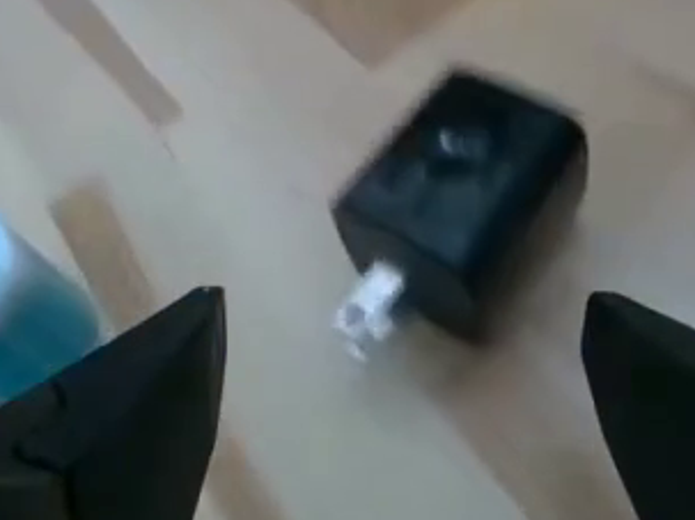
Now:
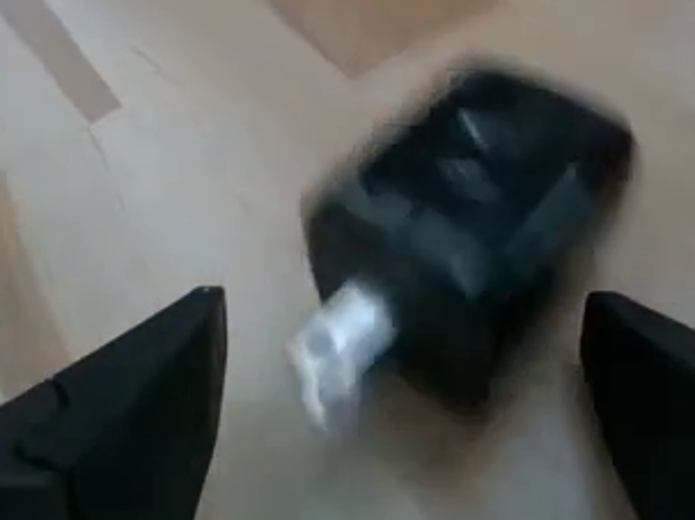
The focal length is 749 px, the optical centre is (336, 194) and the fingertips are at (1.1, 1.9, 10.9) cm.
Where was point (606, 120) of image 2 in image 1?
[561, 115]
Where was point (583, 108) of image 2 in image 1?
[541, 107]
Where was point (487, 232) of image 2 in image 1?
[469, 222]
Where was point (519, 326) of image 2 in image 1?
[503, 285]
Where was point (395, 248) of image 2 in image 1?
[402, 239]
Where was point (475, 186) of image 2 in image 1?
[458, 185]
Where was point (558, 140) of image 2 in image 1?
[521, 142]
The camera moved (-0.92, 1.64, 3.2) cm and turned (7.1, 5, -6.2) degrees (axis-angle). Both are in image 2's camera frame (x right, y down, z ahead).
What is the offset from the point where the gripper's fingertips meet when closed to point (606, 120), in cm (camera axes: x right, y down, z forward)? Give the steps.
Same point in image 1: (561, 115)
Lens distortion: small
Without the rotation = (561, 115) rotated by (-7.1, -5, 6.2) degrees = (493, 229)
Parallax in x = 493 - 606 = -113 px
Pixels from centre = 493 - 336 = 157 px
Depth = (focal length * move right - pixels from centre * move ahead) / parallax = (749 * (-0.92) - 157 * 3.2) / (-113) = (-689.08 - 502.4) / (-113) = -1191.48 / (-113) = 10.5 cm
Right of the camera = (x - centre x) * depth / focal length = (606 - 336) * 10.5 / 749 = 3.8 cm
Down from the camera = (y - centre y) * depth / focal length = (120 - 194) * 10.5 / 749 = -1.0 cm
From the fingertips = (right, down, depth) - fingertips = (3.8, -1.0, 10.5) - (1.1, 1.9, 10.9) = (2.7, -2.9, -0.4) cm
Between the fingers? no
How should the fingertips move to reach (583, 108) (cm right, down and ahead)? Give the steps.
Same point in image 1: (541, 107)
Lens distortion: small
Without the rotation = (541, 107) rotated by (-7.1, -5, 6.2) degrees = (474, 219)
Parallax in y = 219 - 108 = 111 px
Pixels from centre = 219 - 194 = 25 px
Depth = (focal length * move down - pixels from centre * move ahead) / parallax = (749 * 1.64 - 25 * 3.2) / 111 = (1228.36 - 80) / 111 = 1148.36 / 111 = 10.3 cm
Right of the camera = (x - centre x) * depth / focal length = (583 - 336) * 10.3 / 749 = 3.4 cm
Down from the camera = (y - centre y) * depth / focal length = (108 - 194) * 10.3 / 749 = -1.2 cm
From the fingertips = (right, down, depth) - fingertips = (3.4, -1.2, 10.3) - (1.1, 1.9, 10.9) = (2.3, -3.1, -0.6) cm
Between the fingers? no
